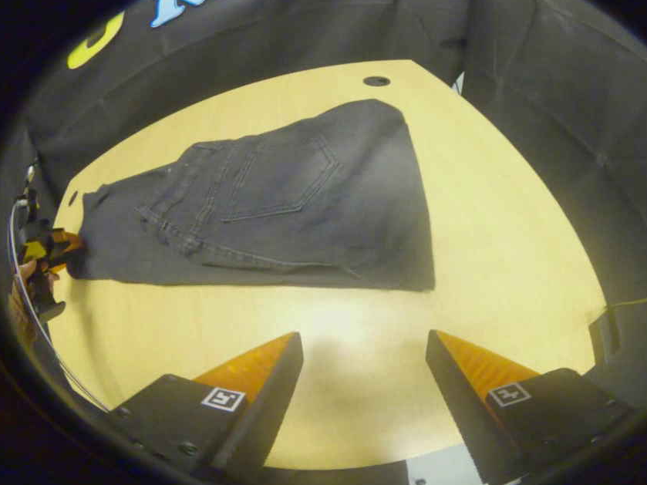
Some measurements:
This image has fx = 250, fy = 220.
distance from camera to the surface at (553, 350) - 14.8 cm.
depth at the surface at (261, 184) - 25.9 cm.
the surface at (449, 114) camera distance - 30.8 cm.
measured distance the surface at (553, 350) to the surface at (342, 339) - 22.7 cm.
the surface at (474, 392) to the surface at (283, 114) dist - 45.8 cm.
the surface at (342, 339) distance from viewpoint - 20.6 cm.
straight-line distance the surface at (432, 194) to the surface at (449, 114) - 19.7 cm.
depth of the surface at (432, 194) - 25.0 cm.
